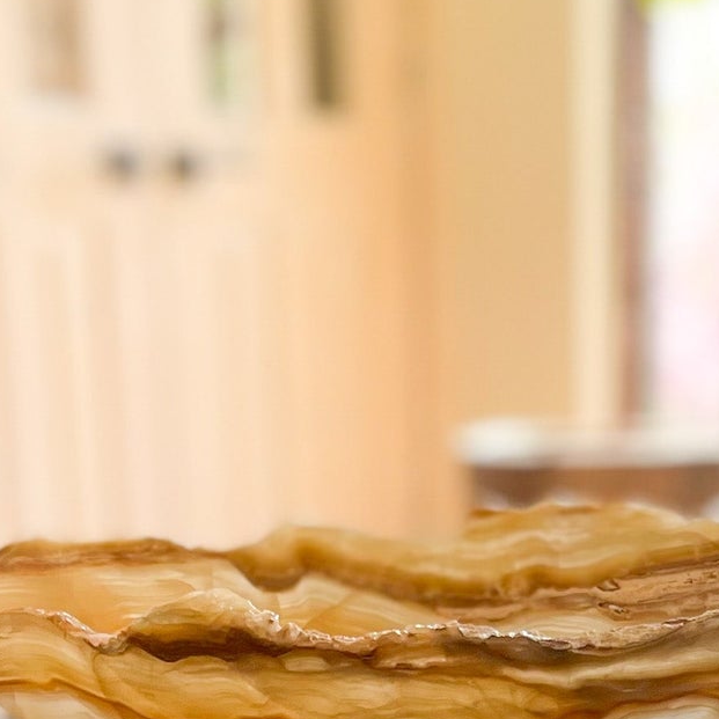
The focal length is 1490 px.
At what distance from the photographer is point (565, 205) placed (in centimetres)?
292

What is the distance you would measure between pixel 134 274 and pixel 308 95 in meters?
0.66

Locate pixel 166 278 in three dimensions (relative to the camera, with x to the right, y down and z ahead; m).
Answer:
(-0.33, -0.14, 2.62)

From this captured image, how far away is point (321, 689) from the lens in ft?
1.28

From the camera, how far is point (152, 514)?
2576 millimetres

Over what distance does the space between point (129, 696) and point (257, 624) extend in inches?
1.9

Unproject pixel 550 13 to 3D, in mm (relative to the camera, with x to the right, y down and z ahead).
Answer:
(374, -671, 2932)

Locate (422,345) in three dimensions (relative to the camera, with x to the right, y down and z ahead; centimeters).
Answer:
(13, -3, 317)

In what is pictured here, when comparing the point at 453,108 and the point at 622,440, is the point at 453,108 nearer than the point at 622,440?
No

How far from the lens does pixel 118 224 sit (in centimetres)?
254

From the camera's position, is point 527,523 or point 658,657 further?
point 527,523

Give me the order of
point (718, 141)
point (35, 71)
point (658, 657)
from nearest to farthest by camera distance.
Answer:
point (658, 657) < point (35, 71) < point (718, 141)

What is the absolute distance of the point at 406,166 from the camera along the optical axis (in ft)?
10.4

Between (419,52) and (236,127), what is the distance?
54cm

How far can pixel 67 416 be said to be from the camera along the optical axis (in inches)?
96.3

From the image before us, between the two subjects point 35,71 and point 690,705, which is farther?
point 35,71

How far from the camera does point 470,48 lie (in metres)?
3.05

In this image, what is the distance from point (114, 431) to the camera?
99.1 inches

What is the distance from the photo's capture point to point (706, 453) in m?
1.73

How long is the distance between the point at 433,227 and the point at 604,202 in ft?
1.27

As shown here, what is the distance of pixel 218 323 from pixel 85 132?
1.43 feet

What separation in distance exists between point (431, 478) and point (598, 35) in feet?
3.19

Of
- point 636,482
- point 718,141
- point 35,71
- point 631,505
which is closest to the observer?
point 631,505
